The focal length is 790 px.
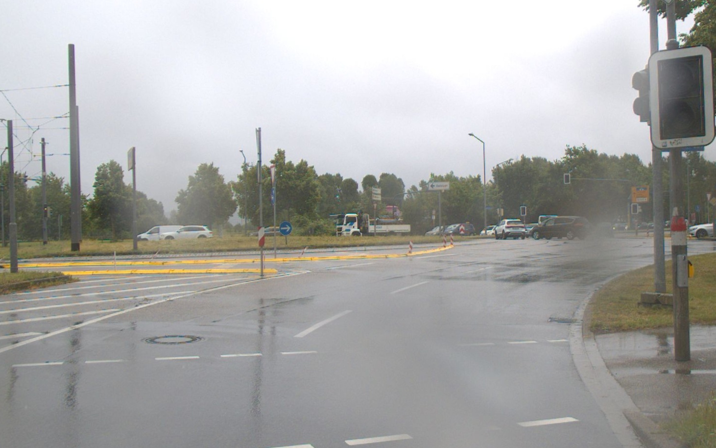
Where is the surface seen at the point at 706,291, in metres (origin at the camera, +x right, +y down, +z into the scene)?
(6.62, 1.22, 14.70)

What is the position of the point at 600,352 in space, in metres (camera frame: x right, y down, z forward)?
(2.84, 1.43, 9.11)

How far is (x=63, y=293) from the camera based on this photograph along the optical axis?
1644 cm

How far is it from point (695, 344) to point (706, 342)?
21 cm

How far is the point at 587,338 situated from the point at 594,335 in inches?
17.9

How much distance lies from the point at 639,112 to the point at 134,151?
2696 cm

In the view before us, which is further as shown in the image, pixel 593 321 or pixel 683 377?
pixel 593 321

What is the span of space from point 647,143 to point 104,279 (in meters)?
15.4

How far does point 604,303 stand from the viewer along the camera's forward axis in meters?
13.1

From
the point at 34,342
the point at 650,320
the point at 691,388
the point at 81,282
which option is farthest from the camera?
the point at 81,282

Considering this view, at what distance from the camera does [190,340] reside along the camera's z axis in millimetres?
10027

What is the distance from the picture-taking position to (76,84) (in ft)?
115

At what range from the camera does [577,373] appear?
26.2ft

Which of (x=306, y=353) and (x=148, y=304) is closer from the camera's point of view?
(x=306, y=353)

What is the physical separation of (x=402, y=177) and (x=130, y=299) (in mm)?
32072

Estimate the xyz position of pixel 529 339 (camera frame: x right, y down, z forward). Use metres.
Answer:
(2.20, 1.42, 10.09)

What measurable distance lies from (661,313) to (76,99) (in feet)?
96.1

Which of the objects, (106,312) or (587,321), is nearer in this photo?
(587,321)

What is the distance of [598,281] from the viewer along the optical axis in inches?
710

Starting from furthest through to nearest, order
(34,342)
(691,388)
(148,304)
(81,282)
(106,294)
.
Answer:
(81,282)
(106,294)
(148,304)
(34,342)
(691,388)

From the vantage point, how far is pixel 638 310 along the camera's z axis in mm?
12074

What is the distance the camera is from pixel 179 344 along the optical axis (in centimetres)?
982

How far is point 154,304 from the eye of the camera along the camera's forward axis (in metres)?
14.2
